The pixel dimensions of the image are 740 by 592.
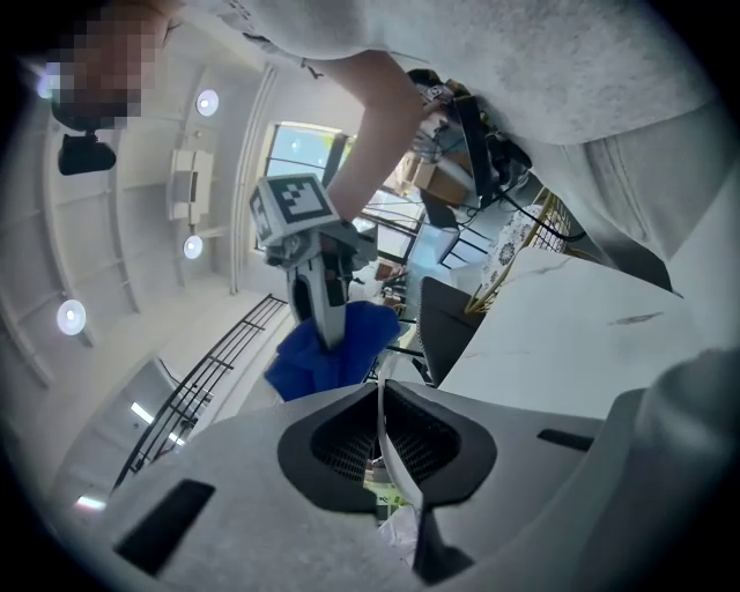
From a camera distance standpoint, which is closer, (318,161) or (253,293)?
(318,161)

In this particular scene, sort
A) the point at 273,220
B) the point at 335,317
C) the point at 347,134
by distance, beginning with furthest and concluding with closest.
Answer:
the point at 347,134
the point at 335,317
the point at 273,220

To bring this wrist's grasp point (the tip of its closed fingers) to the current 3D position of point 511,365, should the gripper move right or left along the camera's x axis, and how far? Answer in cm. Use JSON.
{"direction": "right", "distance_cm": 22.9}

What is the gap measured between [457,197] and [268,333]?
14.687 ft

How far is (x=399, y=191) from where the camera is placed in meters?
3.510

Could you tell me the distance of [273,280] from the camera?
4768 mm

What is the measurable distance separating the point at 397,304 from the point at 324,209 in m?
3.589

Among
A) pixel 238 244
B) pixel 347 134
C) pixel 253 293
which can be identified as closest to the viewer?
pixel 347 134

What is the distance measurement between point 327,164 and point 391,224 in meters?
2.169

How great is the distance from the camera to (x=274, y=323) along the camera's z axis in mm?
3834

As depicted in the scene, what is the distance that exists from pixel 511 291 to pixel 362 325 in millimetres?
304

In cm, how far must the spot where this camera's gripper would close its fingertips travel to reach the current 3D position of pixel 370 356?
8.7

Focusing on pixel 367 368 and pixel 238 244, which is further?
pixel 238 244

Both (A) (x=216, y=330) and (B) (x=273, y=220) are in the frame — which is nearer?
(B) (x=273, y=220)

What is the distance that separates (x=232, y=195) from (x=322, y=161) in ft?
7.744

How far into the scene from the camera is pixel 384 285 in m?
3.863

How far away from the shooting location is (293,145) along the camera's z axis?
11.059 ft

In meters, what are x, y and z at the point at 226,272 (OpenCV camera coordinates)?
(-4.651, -0.722, 4.438)

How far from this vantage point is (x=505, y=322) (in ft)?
0.973

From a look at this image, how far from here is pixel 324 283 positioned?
174 millimetres

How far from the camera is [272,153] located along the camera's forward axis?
3.434 meters

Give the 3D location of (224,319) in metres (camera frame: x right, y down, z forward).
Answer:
(-3.854, 0.618, 3.635)

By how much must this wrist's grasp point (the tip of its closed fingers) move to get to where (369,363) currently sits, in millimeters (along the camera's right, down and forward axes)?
(-16, 24, 82)

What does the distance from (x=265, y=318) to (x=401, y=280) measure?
3.674m

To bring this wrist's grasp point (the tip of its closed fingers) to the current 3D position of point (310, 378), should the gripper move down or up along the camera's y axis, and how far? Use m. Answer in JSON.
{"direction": "down", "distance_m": 0.031}

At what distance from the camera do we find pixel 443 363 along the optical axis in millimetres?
490

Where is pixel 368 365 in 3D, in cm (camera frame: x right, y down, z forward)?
(-0.9, 8.0, 19.1)
